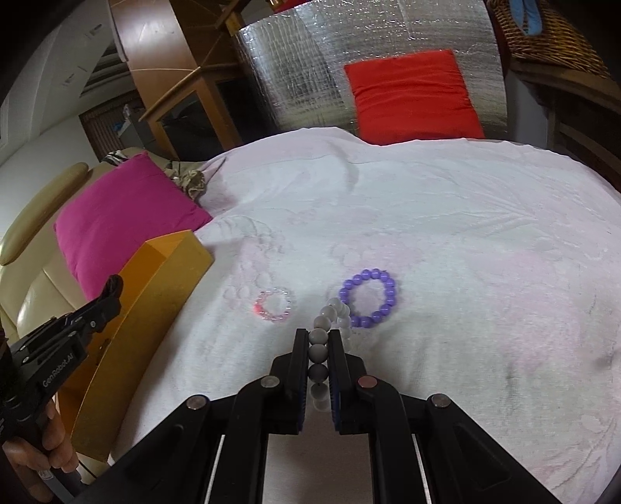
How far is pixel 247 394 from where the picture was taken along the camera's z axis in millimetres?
65

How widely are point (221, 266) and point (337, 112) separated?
0.832 m

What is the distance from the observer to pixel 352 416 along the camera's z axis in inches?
2.46

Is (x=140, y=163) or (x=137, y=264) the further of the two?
(x=140, y=163)

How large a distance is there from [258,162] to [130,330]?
1.565 feet

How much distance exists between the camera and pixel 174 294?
27.8 centimetres

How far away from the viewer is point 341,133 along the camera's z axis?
0.541 meters

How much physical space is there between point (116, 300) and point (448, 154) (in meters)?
0.548

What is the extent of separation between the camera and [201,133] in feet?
2.570

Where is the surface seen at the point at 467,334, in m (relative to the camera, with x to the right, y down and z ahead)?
(0.115, 0.046, 0.148)

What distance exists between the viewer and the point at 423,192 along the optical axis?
0.295 metres

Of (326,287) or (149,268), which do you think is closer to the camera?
(326,287)

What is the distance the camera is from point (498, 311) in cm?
14.8

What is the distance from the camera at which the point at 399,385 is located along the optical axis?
14.4 cm

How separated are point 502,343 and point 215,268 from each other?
347mm

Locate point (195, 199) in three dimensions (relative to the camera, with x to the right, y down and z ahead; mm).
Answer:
(-344, -216, 607)

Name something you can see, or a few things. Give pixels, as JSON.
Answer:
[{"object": "white bead bracelet", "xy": [319, 351]}]

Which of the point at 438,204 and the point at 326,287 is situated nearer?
the point at 326,287
